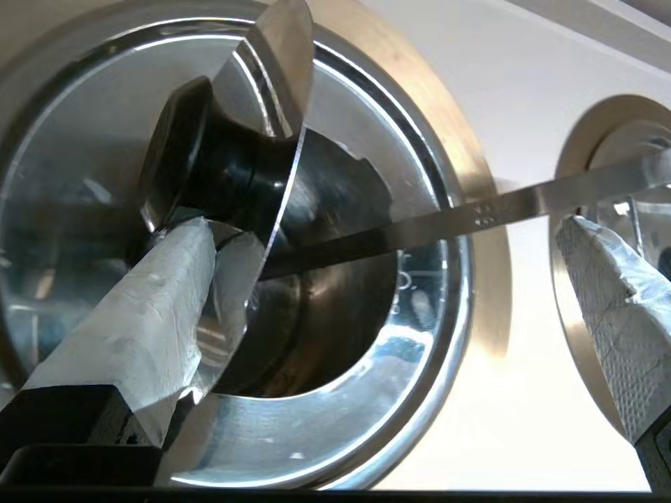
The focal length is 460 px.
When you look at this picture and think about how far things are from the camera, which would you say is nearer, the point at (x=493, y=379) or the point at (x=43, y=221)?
the point at (x=43, y=221)

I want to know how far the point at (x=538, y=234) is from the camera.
311 millimetres

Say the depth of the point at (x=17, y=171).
174 millimetres

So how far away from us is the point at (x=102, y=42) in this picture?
194 millimetres

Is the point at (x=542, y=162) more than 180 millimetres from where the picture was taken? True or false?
true

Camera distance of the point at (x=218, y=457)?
188 millimetres

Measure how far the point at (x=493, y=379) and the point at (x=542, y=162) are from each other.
162 millimetres

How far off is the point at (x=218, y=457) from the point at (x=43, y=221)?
117 millimetres

